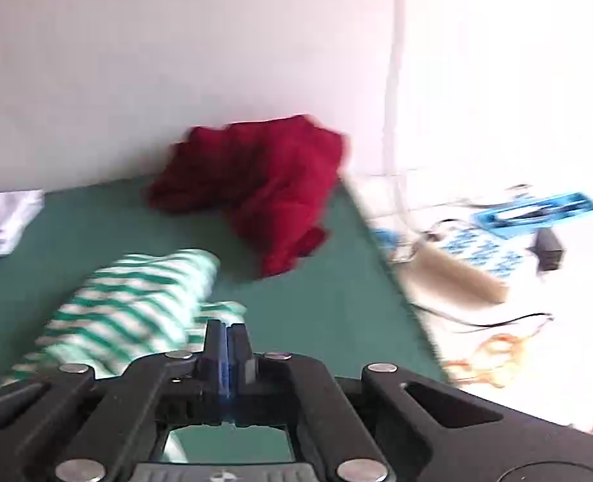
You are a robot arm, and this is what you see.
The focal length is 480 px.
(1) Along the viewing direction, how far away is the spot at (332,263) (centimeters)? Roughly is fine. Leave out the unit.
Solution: 53
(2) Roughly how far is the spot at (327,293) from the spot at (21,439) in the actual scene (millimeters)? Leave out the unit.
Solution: 440
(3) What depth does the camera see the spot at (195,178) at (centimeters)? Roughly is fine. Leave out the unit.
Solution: 65
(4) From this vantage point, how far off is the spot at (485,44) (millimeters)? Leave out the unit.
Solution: 746
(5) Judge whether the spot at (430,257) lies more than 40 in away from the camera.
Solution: Nope.
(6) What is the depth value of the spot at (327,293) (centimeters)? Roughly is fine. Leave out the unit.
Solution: 49
